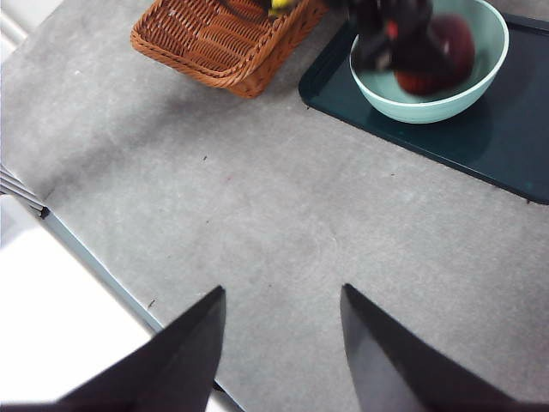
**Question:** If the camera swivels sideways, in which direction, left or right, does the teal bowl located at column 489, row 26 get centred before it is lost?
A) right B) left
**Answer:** A)

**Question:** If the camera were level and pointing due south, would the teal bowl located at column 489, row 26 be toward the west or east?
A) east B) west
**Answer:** B)

